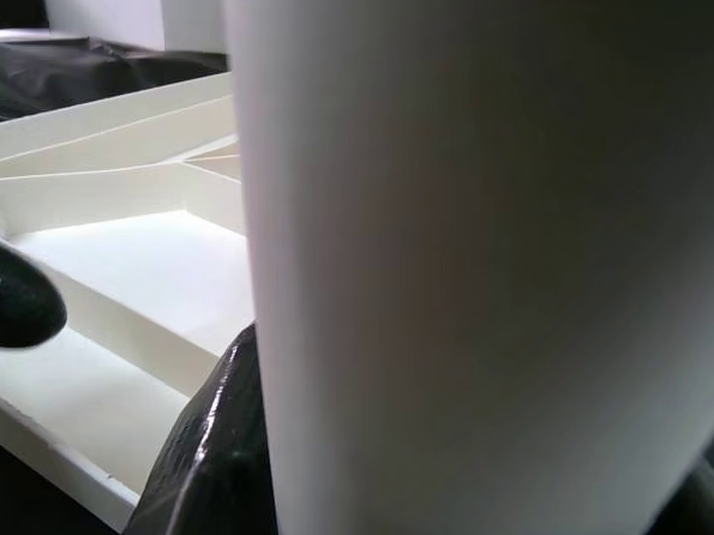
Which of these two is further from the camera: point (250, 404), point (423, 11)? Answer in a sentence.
I'd go with point (250, 404).

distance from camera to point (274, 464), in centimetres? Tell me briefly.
6.2 centimeters or so.

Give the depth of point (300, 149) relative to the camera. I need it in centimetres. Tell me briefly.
Estimated at 4.8 centimeters.

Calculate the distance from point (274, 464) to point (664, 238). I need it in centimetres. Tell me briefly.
Just about 5.1 centimeters.

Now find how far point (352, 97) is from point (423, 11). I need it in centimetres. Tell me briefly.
~0.9 centimeters

